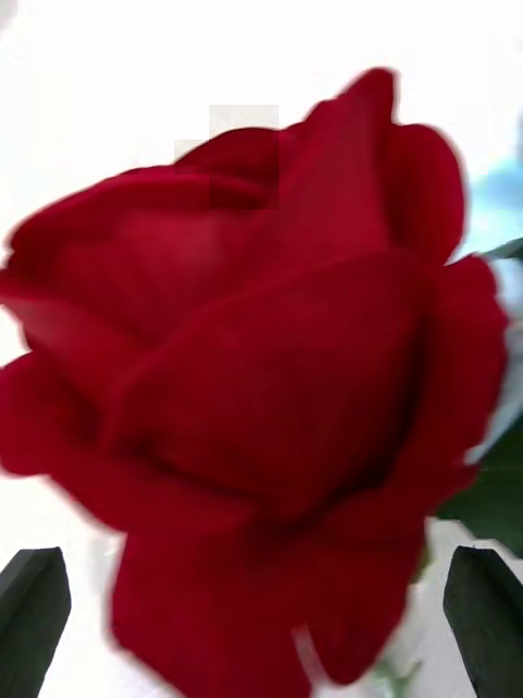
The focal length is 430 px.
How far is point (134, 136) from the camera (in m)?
0.105
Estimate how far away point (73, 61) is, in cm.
10.3
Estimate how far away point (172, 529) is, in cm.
5.2
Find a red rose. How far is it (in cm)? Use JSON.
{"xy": [272, 386], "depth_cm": 4.8}
